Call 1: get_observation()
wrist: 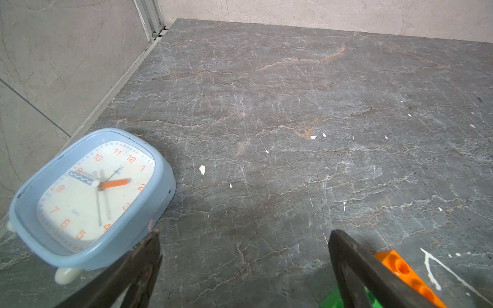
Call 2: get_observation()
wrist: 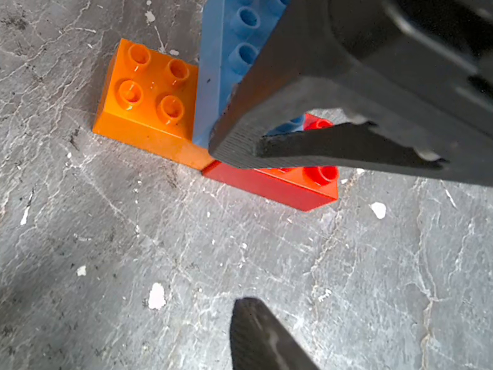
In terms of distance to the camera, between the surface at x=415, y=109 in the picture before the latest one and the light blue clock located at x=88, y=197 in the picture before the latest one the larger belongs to the surface at x=415, y=109 in the picture before the latest one.
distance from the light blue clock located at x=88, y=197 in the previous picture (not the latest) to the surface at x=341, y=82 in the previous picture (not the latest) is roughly 12.6 inches
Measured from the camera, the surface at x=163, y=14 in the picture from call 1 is 15.1 inches away.
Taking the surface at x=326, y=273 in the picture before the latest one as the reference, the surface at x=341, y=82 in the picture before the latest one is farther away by 5.0 inches.
